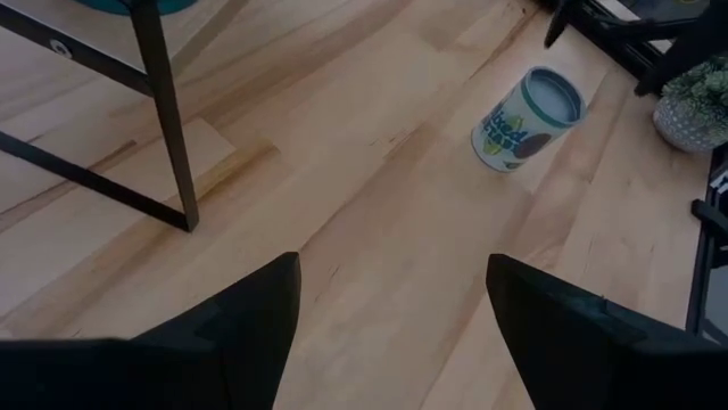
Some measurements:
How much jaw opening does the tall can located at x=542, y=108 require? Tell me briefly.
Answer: Around 56mm, I'd say.
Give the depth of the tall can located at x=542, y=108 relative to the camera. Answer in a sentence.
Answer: The camera is 311mm from the tall can located at x=542, y=108.
